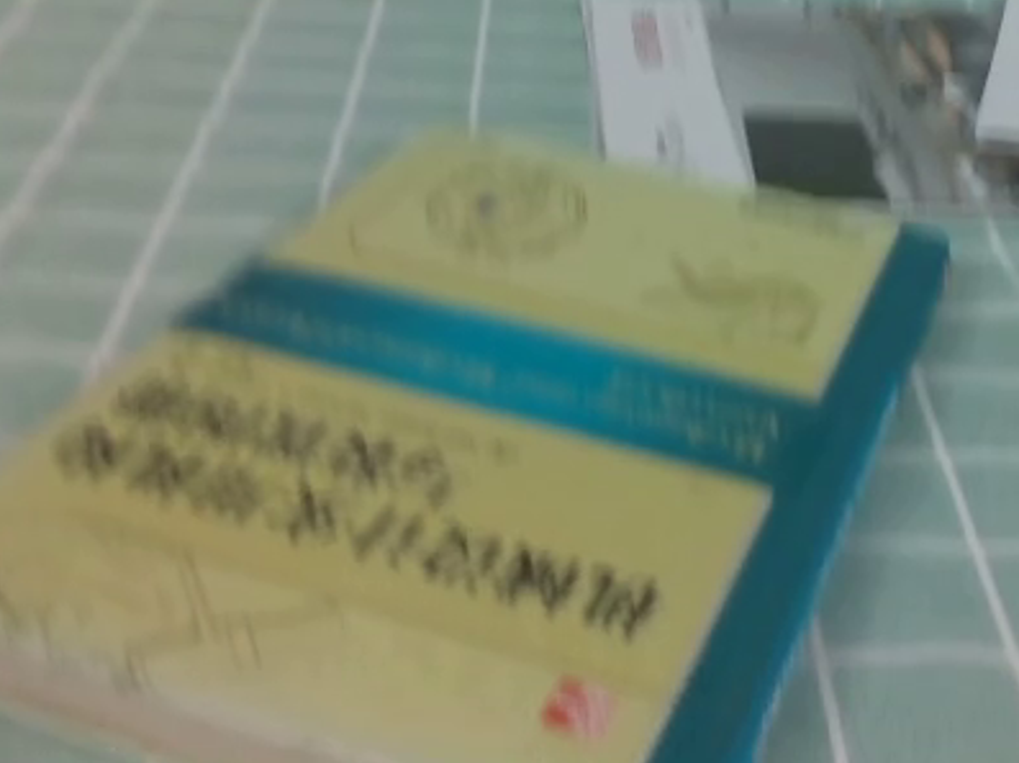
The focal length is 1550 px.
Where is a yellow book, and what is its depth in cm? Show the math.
Location: (470, 499)
Opposite edges: (74, 402), (828, 549)
Size in pixels = sqrt((828 - 74)^2 + (549 - 402)^2) = 768 px
Actual size ≈ 19.0 cm
Depth = focal length * actual size / size in pixels = 1550 * 19.0 / 768 = 38.3 cm
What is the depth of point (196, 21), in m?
0.661
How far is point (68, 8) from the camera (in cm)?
66.0
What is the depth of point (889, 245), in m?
0.505
